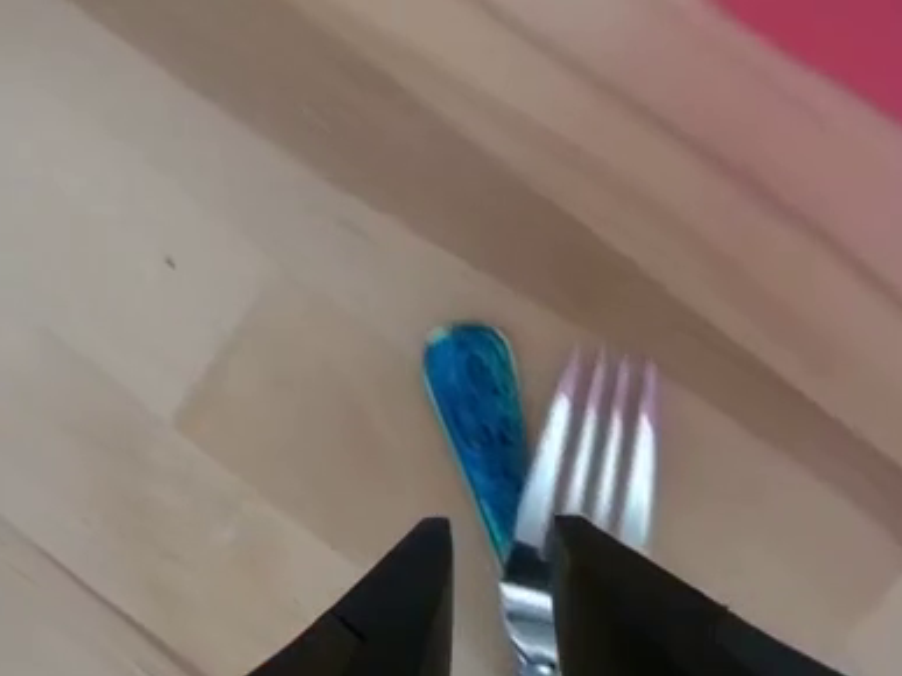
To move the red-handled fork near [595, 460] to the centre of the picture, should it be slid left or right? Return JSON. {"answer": "left"}
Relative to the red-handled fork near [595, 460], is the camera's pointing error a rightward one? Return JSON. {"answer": "no"}
